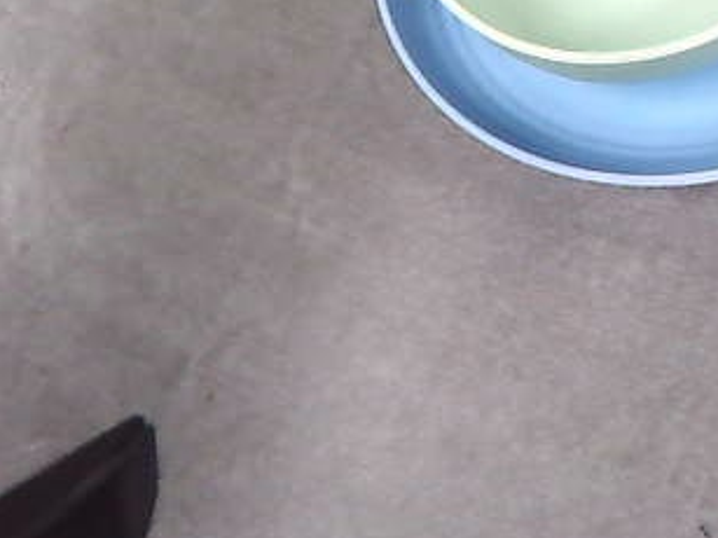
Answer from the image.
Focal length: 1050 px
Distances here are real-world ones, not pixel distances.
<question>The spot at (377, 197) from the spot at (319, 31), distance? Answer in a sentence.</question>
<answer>From the spot at (377, 197) to the spot at (319, 31) it is 0.071 metres.</answer>
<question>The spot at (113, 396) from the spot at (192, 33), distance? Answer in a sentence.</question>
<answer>From the spot at (113, 396) to the spot at (192, 33) it is 0.137 metres.</answer>
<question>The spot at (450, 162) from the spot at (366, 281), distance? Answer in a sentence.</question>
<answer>From the spot at (450, 162) to the spot at (366, 281) it is 0.049 metres.</answer>
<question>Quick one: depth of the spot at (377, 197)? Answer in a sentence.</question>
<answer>The camera sees the spot at (377, 197) at a depth of 0.356 metres.</answer>
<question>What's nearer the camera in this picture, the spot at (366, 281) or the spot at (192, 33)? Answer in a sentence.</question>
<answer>Looking at the spot at (366, 281) and the spot at (192, 33), what sits nearer the lens is the spot at (366, 281).</answer>
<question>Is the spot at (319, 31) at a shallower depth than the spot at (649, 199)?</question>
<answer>No.</answer>
